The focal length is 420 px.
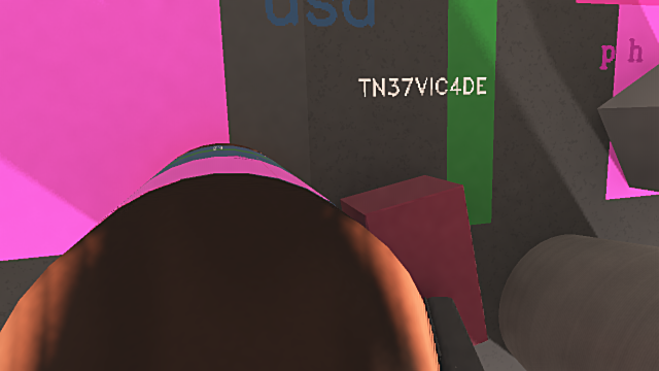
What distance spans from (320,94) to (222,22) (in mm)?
37

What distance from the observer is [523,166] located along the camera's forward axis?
0.163 metres

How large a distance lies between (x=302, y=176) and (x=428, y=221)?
4.4 centimetres

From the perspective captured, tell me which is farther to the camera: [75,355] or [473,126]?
[473,126]

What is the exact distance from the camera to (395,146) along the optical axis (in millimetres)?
149

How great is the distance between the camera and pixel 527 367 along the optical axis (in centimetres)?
15.7

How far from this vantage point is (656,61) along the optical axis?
17.2 centimetres

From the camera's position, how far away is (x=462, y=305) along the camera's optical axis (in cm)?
13.4

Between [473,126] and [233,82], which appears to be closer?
[233,82]

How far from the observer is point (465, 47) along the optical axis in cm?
15.0

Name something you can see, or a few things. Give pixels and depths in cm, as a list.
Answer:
- block (427, 240): 12.8 cm
- bottle (222, 282): 3.1 cm

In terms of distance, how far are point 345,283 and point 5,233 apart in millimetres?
129

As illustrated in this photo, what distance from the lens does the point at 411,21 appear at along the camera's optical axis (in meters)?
0.143

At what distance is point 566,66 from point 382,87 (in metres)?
0.076

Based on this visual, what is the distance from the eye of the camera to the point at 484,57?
0.152 m

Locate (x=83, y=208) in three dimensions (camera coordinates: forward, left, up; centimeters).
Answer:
(12.6, 7.3, -0.7)

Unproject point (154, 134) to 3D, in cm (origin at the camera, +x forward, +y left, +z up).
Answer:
(12.8, 5.3, 1.5)

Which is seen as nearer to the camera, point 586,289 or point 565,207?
point 586,289
